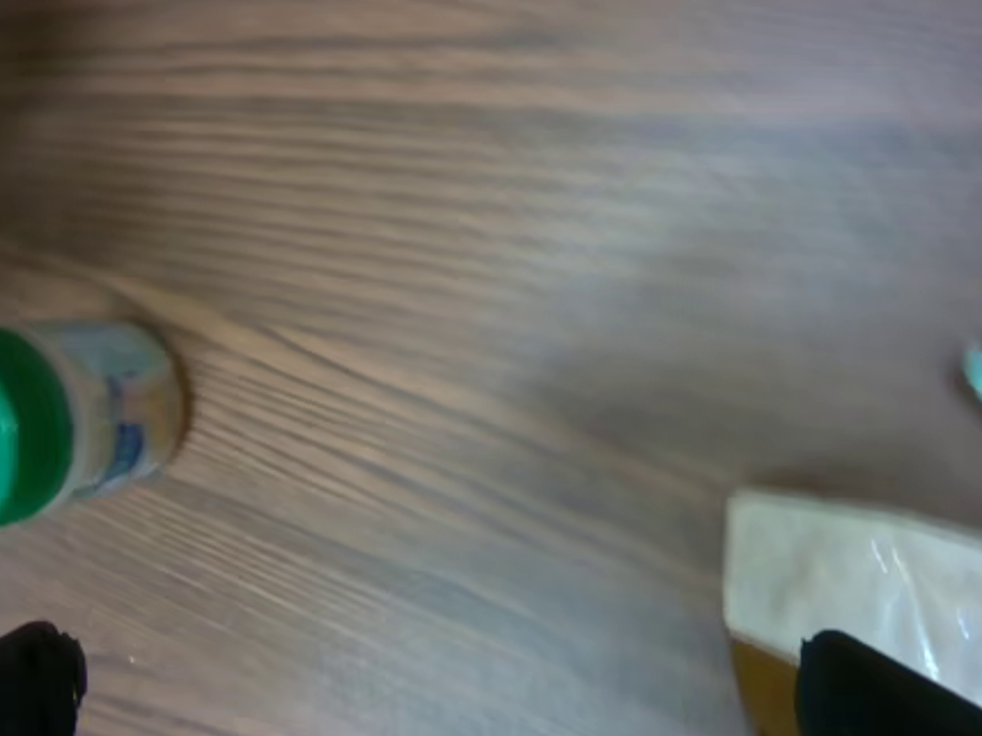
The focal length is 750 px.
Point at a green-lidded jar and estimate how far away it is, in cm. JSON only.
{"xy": [12, 416], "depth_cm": 21.7}
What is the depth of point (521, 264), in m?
0.25
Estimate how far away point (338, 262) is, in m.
0.27
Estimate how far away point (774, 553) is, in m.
0.22
